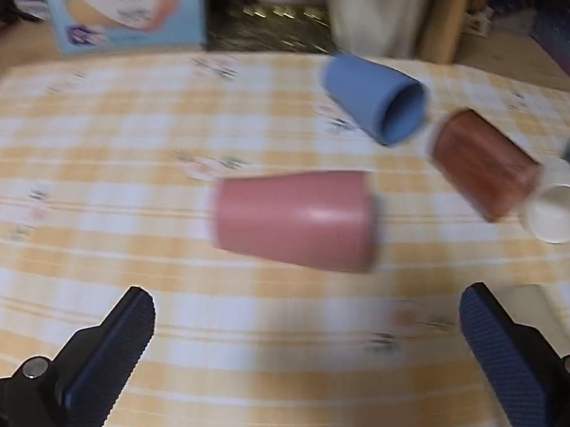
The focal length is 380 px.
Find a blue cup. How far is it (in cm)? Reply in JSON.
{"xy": [375, 96], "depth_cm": 34.6}
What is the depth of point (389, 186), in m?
0.346
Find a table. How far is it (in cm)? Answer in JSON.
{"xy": [246, 416], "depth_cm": 20.2}
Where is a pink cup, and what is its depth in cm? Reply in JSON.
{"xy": [295, 219], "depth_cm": 24.1}
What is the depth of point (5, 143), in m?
0.351
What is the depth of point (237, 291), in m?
0.264
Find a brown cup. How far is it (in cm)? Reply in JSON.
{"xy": [486, 164], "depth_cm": 30.3}
